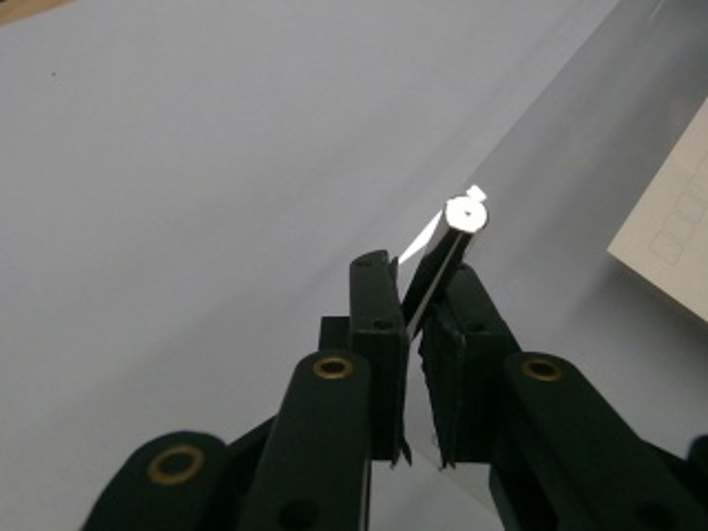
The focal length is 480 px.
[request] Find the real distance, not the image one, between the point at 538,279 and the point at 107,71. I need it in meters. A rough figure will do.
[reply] 0.22 metres
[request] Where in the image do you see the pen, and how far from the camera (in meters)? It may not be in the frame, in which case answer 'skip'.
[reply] 463,211, 0.09 metres
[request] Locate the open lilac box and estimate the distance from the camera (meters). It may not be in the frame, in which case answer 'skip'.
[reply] skip
